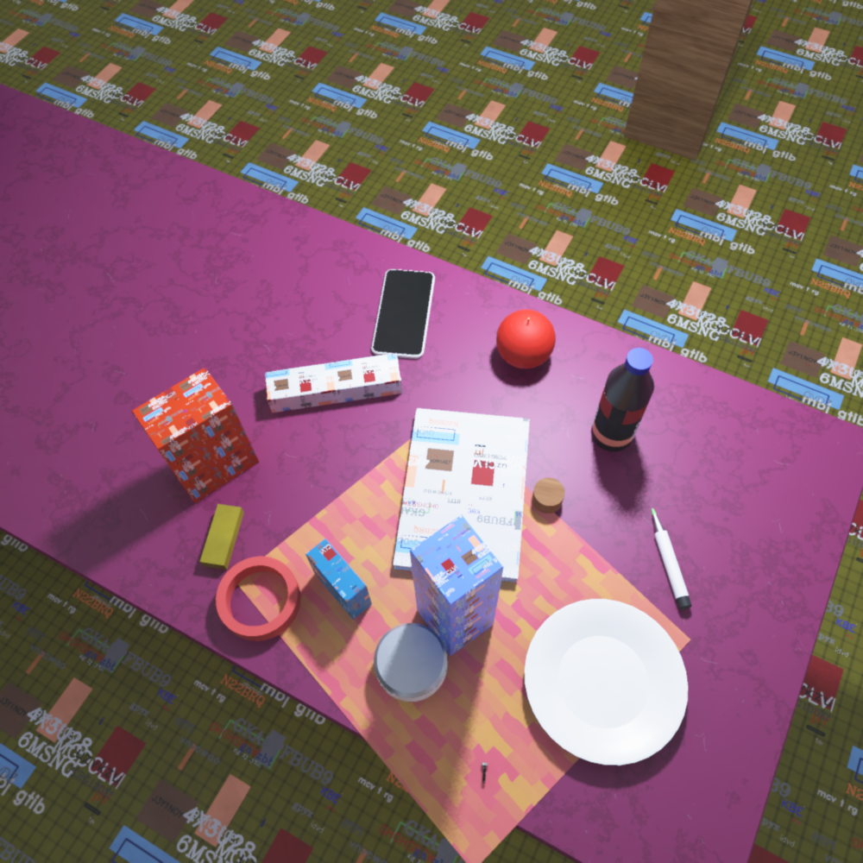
Operator: Quick one: the marker at (670, 564) nearer the lens than the spot at (61, 86)?
[A] Yes
[B] No
Robot: [A] Yes
Operator: Quick one: the box at (456, 583) nearer the lens than the cylinder at (548, 495)?
[A] No
[B] Yes
Robot: [B] Yes
Operator: Quick one: the spot at (437, 48) nearer the lens than the can at (411, 662)?
[A] No
[B] Yes
Robot: [A] No
Operator: Quick one: the spot at (512, 578) nearer the lens than the spot at (724, 266)?
[A] Yes
[B] No
Robot: [A] Yes
